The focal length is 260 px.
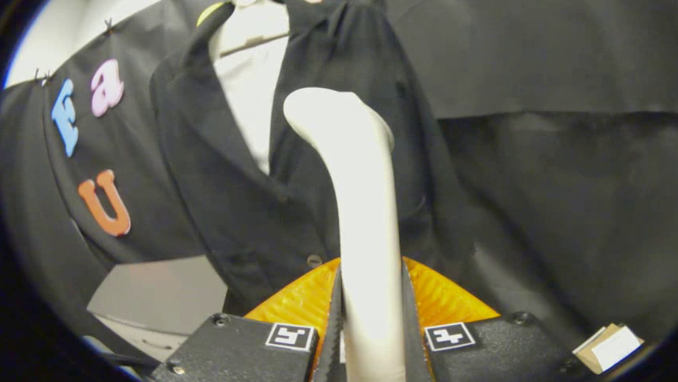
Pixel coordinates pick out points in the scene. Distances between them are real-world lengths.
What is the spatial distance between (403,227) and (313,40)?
32.1 centimetres

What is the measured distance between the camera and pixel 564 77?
0.853ft

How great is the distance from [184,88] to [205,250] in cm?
29.9

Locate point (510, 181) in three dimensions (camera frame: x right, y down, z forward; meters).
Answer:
(0.416, -0.015, 0.525)

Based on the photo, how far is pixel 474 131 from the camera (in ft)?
1.876

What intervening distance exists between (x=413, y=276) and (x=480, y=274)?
100.7 centimetres

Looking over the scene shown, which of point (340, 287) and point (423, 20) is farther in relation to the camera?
point (423, 20)

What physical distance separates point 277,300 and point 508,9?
60.6 centimetres

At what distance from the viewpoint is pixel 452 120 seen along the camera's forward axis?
63.7cm

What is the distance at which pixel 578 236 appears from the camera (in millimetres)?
363

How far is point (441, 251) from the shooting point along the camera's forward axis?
1.280 ft

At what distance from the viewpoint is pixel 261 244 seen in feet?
1.177

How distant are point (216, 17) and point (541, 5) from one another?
57.2 cm

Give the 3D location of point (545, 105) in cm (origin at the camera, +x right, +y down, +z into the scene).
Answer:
(38.6, -17.4, 33.5)

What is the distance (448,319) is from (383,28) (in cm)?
40.7

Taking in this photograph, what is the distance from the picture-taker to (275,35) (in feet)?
0.982

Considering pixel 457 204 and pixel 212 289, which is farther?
pixel 212 289

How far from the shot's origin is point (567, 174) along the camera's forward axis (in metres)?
0.351

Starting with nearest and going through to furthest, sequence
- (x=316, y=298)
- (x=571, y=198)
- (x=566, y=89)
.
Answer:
(x=316, y=298) → (x=566, y=89) → (x=571, y=198)

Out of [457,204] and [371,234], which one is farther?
[457,204]

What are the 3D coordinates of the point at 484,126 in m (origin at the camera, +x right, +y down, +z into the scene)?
(0.352, -0.172, 0.527)

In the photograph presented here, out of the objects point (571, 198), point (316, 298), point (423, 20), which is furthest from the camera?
point (423, 20)

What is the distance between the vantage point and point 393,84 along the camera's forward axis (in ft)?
1.050
